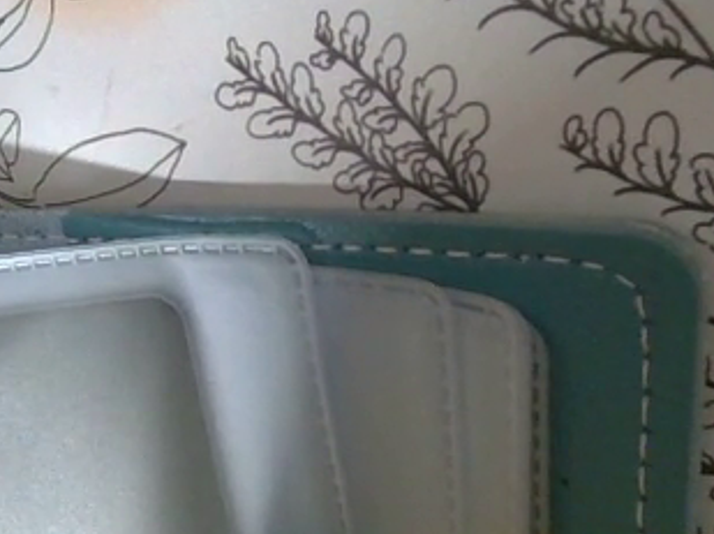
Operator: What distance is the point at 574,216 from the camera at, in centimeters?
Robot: I'd estimate 7.1 centimeters.
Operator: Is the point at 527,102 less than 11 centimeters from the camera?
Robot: yes
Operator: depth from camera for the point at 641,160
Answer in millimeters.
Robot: Looks like 68 millimeters.
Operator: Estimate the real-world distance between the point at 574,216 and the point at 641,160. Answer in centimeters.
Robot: Approximately 0.6 centimeters.
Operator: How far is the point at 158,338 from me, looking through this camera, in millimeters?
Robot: About 86 millimeters from the camera.
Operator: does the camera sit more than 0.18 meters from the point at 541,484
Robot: no
